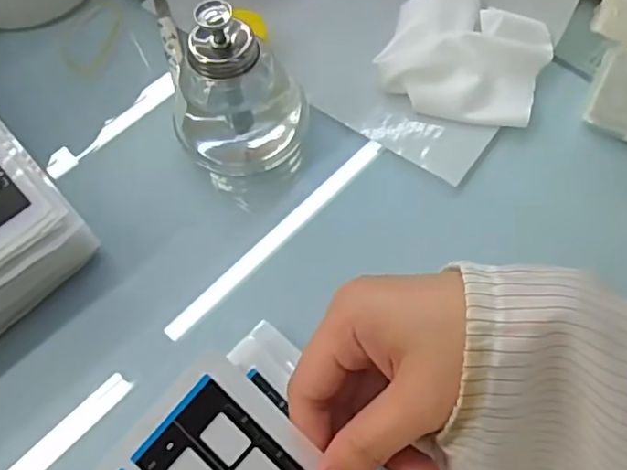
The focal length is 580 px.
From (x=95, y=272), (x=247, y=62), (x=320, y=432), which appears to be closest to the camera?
(x=320, y=432)

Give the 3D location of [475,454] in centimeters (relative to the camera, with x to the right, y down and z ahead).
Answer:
(6.2, 8.2, 22.0)

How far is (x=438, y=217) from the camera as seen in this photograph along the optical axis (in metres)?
0.356

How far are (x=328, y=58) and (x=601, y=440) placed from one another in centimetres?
28.9

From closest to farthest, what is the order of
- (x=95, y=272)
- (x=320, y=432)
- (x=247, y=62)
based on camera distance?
(x=320, y=432) → (x=247, y=62) → (x=95, y=272)

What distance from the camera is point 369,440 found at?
224 millimetres

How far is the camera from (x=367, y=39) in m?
0.400

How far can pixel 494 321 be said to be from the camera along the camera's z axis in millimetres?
204

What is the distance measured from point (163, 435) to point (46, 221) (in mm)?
132

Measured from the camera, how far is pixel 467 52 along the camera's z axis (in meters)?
0.367

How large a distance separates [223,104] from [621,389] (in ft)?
0.841

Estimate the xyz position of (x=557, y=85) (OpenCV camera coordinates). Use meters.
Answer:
(0.169, -0.103, 0.378)

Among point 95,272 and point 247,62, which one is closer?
point 247,62

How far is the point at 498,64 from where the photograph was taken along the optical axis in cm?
36.7

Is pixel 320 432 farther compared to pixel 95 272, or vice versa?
pixel 95 272

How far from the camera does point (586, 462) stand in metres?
0.226

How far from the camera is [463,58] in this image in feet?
1.203

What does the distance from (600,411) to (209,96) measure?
255 mm

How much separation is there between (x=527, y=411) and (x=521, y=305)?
4.1 centimetres

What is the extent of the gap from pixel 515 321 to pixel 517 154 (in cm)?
18.5

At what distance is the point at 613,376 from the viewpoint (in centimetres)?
20.6

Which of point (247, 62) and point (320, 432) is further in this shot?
point (247, 62)

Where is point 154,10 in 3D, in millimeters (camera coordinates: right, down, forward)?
(-116, -168, 427)
